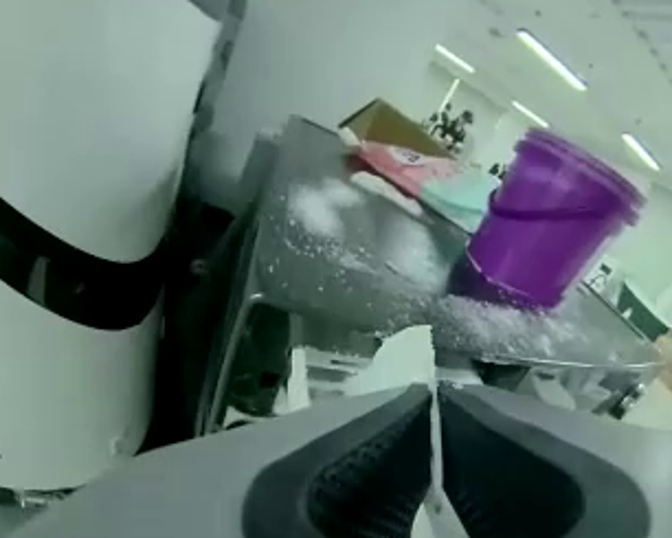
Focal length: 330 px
Query: Checking: how far is pixel 565,29 from my camera right now?
Result: 90.8 inches
Query: Pixel 504,290 and pixel 600,319: which is further from the camera?
Result: pixel 600,319
Query: Is pixel 196,205 more remote from the camera than pixel 552,271? Yes or no?
Result: yes
Query: What's the depth to pixel 372,192?
Result: 16.0 inches
Query: does the camera sit more than 28 inches from pixel 394,163
Yes or no?
Result: no
